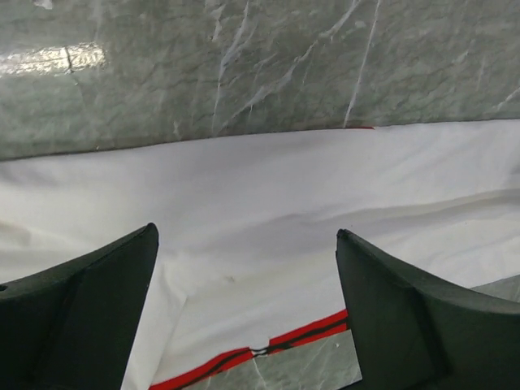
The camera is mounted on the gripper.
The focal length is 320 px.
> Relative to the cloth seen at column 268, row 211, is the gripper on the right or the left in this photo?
left
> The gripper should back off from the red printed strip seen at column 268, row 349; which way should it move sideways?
left
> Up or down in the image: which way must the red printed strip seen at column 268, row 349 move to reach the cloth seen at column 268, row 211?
up
